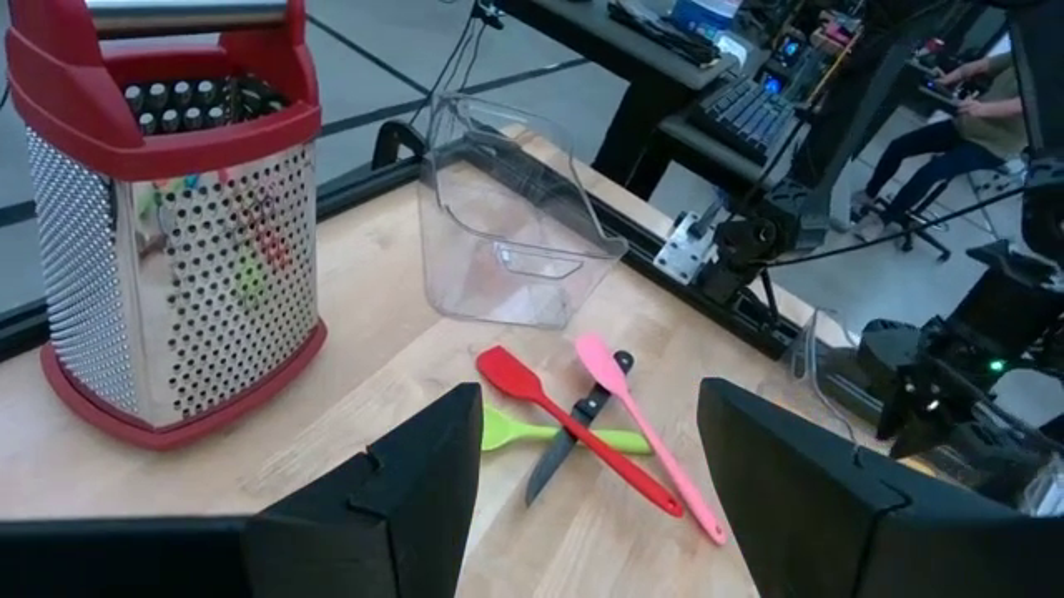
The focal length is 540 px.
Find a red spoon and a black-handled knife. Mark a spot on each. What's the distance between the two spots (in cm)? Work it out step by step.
Red spoon: at (501, 367), depth: about 47.2 cm
Black-handled knife: at (589, 406), depth: about 45.7 cm
Difference across the image: about 8.2 cm
Depth difference = 47.2 - 45.7 = 1.5 cm
Total distance = sqrt(difference across the image^2 + depth difference^2) = sqrt(8.2^2 + 1.5^2) = 8.3 cm
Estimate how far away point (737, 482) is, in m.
0.088
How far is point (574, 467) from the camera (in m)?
0.426
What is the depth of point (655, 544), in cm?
40.3
